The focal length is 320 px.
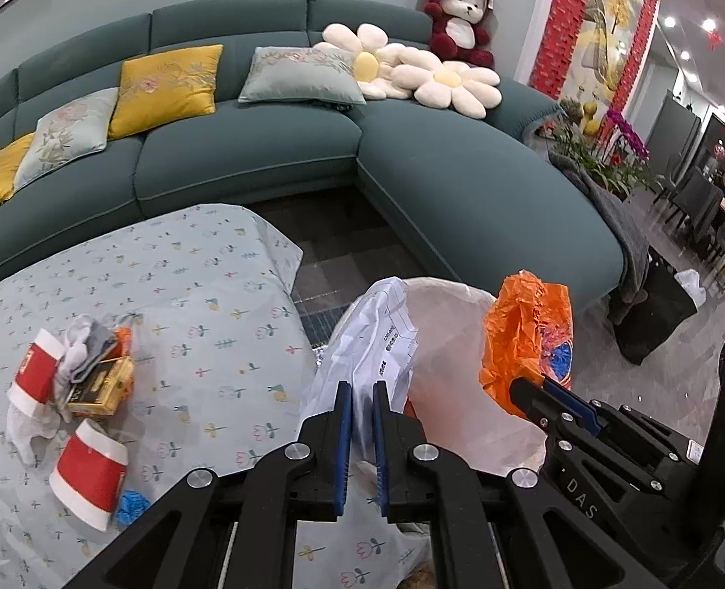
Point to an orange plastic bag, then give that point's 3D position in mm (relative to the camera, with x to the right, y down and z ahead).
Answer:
(521,333), at (116, 27, 211)

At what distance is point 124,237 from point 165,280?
15.3 centimetres

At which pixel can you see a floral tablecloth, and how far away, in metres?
(194, 302), 0.337 metres

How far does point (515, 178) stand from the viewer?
76.4 cm

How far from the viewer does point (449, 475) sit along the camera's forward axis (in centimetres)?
6.6

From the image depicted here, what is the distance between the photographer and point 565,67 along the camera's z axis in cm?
125.9

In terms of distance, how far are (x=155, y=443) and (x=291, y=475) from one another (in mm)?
250

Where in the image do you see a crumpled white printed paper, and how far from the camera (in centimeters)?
(384,333), 15.8 centimeters

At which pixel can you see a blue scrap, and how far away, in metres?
(130,506), 0.165 metres

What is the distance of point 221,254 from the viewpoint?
0.39 m

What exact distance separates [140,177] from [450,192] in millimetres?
808

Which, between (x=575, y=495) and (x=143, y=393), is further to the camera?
(x=143, y=393)

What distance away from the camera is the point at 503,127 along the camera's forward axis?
1.18 meters

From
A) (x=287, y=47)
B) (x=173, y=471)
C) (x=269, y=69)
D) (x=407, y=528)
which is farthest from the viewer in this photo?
(x=287, y=47)

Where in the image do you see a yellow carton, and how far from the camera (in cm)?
(103, 387), 19.2 cm

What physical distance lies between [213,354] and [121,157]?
83.4 cm

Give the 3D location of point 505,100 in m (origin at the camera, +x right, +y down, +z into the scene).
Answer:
(0.646, -0.887, 1.148)

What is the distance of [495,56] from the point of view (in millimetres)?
1317

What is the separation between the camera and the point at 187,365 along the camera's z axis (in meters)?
0.28

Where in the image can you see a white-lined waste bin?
(464, 384)

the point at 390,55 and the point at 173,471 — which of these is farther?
the point at 390,55

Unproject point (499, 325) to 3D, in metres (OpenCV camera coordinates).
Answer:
(0.104, 0.023, 0.225)

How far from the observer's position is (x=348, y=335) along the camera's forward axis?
0.15 metres
